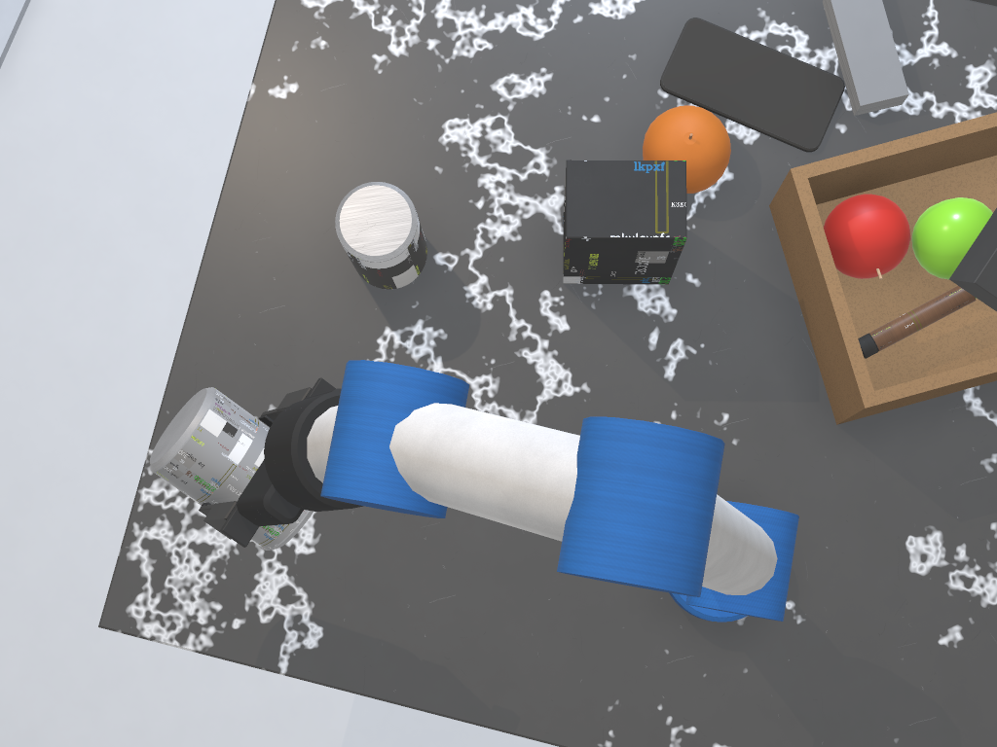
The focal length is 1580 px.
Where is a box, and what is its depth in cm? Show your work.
Pixel: (623, 221)
Edges: (564, 222), (685, 222)
Apparent span = 685 - 564 = 121 px
True span ~ 9.2 cm
Distance from the camera = focal length * true span / apparent span = 1580 * 9.2 / 121 = 120.1 cm
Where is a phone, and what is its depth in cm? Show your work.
Pixel: (752, 85)
Edges: (673, 51), (831, 118)
Apparent span = sqrt((831 - 673)**2 + (118 - 51)**2) = 172 px
True span ~ 15.1 cm
Distance from the camera = focal length * true span / apparent span = 1580 * 15.1 / 172 = 138.7 cm
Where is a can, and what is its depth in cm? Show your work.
Pixel: (382, 234)
Edges: (347, 253), (418, 217)
Apparent span = sqrt((418 - 347)**2 + (253 - 217)**2) = 80 px
True span ~ 6.4 cm
Distance from the camera = focal length * true span / apparent span = 1580 * 6.4 / 80 = 126.4 cm
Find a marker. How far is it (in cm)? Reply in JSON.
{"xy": [914, 320], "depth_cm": 131.6}
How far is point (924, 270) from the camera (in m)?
1.368
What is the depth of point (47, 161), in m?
2.172
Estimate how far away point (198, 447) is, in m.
1.104
